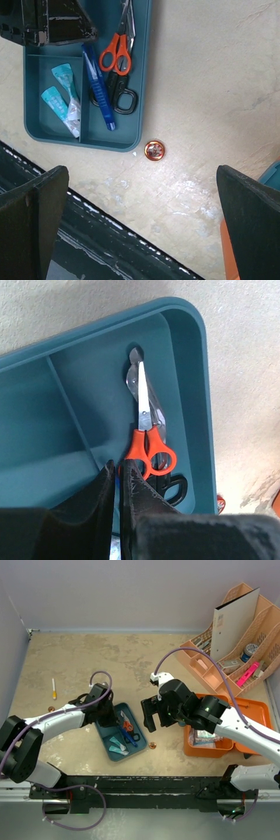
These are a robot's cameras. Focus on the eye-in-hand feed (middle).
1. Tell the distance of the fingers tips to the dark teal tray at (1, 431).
The gap is 6.8cm.
